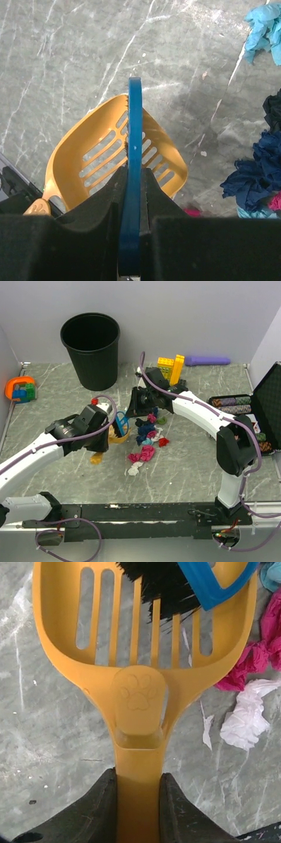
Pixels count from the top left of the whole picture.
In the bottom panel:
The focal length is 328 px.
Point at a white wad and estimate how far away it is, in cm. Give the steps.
Pixel: (246, 719)
Edge pixels: (236, 747), (266, 679)
Size in pixels = √((266 − 236)² + (747 − 679)²) = 74 px
Physical size ≈ 6.2 cm
Depth = focal length × physical size / size in pixels = 328 × 6.2 / 74 = 27.5 cm
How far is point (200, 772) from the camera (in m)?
0.306
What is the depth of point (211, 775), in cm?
30.8
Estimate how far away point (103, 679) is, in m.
0.138
